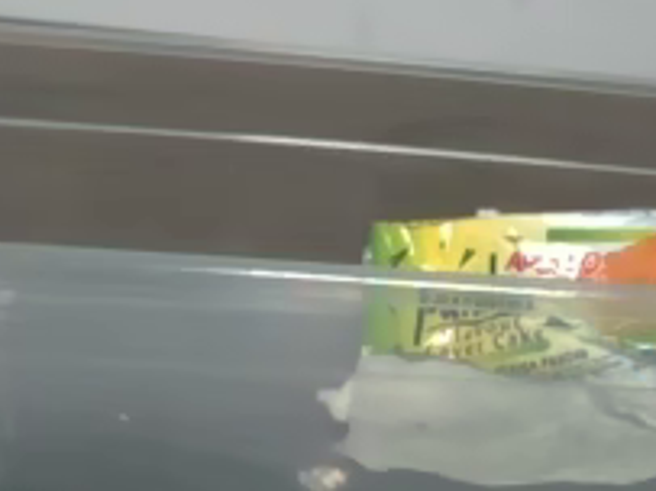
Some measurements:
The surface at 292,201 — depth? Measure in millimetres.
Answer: 378 millimetres
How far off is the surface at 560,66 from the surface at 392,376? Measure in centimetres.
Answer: 37.9 centimetres
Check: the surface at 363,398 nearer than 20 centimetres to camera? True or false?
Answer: False
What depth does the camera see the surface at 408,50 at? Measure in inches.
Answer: 23.9 inches
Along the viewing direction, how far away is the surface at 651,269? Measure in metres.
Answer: 0.325 metres
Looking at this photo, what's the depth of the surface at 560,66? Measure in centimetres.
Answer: 59.6 centimetres
